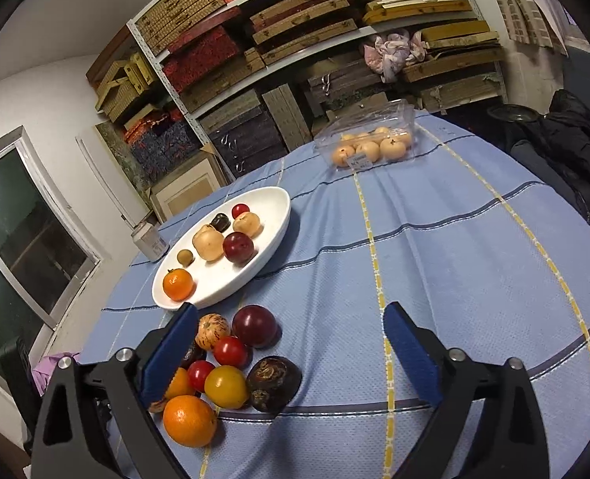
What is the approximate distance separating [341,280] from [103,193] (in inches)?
65.87

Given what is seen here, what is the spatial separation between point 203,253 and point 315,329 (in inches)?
8.68

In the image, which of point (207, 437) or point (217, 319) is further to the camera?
point (217, 319)

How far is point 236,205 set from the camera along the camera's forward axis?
15.86 inches

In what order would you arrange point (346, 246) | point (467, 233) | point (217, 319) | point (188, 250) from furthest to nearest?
point (188, 250)
point (346, 246)
point (217, 319)
point (467, 233)

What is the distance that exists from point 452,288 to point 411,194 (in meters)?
0.146

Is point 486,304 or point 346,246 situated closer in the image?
point 486,304

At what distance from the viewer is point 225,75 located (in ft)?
3.408

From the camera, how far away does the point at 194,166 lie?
134.0 cm

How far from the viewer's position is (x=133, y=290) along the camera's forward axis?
0.455 meters

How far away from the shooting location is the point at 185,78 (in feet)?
3.217

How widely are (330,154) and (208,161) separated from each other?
1.108 metres

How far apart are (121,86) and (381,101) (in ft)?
5.565

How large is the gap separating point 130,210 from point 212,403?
1660 millimetres

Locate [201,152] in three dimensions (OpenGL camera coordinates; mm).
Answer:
(-566, 524, -1303)

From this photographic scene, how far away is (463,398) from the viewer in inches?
1.74

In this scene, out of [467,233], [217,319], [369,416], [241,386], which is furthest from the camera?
[217,319]

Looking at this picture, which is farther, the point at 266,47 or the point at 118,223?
the point at 118,223

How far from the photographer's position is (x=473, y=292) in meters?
0.144

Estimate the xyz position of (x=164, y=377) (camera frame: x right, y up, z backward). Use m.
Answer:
(-0.049, -0.052, -0.070)

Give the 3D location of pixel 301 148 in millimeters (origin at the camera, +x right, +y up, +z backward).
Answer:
(18, 233, -583)

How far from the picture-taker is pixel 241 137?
1308mm

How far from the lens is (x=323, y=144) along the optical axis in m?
0.392
